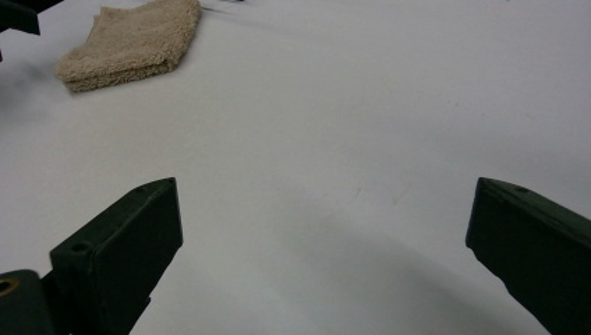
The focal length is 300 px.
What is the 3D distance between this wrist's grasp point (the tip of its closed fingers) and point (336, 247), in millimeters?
43

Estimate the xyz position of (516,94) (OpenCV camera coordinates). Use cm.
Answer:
(12.5, -4.1, 17.0)

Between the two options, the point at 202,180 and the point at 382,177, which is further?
the point at 202,180

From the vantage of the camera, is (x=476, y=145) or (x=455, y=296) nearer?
(x=455, y=296)

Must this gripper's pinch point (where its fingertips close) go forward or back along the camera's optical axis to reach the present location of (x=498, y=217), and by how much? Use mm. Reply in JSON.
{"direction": "back", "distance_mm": 34}

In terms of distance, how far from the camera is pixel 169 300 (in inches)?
5.63

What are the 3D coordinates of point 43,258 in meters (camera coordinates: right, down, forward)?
(-0.147, 0.054, 0.176)

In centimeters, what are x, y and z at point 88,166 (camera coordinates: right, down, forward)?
(-15.0, 0.0, 21.9)

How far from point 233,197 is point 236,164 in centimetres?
2.5

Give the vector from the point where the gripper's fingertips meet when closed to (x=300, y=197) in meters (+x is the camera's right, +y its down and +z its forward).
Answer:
(-0.006, 0.009, 0.049)

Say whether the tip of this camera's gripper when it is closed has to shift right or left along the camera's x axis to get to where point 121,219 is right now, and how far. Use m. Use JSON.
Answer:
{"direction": "left", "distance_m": 0.048}

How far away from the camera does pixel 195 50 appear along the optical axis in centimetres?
28.9

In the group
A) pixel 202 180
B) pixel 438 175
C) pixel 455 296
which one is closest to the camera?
pixel 455 296

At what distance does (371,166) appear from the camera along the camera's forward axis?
163 millimetres

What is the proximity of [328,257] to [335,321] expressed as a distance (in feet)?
0.088

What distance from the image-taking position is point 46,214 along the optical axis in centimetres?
19.9

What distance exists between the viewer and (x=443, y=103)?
17.7cm

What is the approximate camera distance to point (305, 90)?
21.5cm

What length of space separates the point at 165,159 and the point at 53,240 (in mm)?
80

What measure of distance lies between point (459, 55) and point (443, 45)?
0.049ft

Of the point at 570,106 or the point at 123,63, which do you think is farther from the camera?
the point at 123,63

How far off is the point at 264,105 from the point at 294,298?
0.436 feet

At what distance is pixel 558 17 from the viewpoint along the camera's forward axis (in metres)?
0.199

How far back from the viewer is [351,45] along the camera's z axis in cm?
23.5

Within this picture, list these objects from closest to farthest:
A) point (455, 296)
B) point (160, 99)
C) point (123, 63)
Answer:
point (455, 296) < point (160, 99) < point (123, 63)

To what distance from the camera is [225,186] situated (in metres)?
0.178

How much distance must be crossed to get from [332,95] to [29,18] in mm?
321
